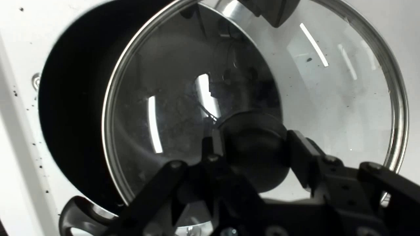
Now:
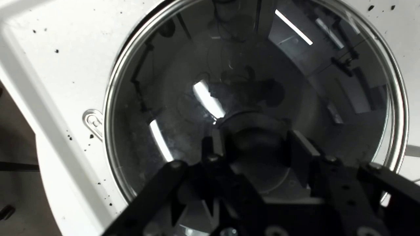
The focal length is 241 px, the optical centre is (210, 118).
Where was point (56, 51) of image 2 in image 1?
[21, 9]
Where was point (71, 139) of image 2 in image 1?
[16, 95]
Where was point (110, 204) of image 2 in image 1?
[40, 167]
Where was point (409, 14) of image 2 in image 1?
[340, 74]
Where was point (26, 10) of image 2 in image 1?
out of view
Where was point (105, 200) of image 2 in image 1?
[36, 162]
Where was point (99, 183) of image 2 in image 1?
[34, 144]
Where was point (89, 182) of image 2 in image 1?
[24, 140]
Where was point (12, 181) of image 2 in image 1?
out of view
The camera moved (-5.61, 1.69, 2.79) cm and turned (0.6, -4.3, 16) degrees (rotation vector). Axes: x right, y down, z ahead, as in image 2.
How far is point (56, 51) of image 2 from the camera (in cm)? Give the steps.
Match in image 1: (21, 9)
Lens distortion: small
Corrected for the turn = (21, 9) rotated by (-0.6, 4.3, -16) degrees = (29, 68)
Shift in x = 29 - 56 = -27 px
Pixels from centre = 29 - 210 = -181 px
Depth = (focal length × move right - pixels from centre × move ahead) / shift = (241 × (-5.61) - (-181) × 2.79) / (-27) = (-1352.01 - (-504.99)) / (-27) = -847.02 / (-27) = 31.4 cm
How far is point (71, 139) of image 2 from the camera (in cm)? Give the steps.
Match in image 1: (16, 95)
Lens distortion: small
Corrected for the turn = (16, 95) rotated by (-0.6, 4.3, -16) degrees = (45, 148)
Shift in x = 45 - 71 = -26 px
Pixels from centre = 45 - 210 = -165 px
Depth = (focal length × move right - pixels from centre × move ahead) / shift = (241 × (-5.61) - (-165) × 2.79) / (-26) = (-1352.01 - (-460.35)) / (-26) = -891.66 / (-26) = 34.3 cm
